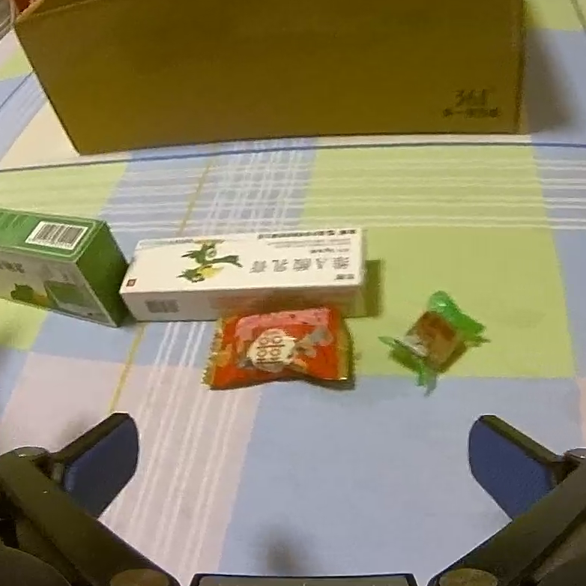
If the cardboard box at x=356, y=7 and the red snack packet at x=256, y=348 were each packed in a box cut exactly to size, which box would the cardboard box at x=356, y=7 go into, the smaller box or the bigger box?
the bigger box

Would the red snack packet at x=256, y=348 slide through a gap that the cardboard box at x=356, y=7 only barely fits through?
yes

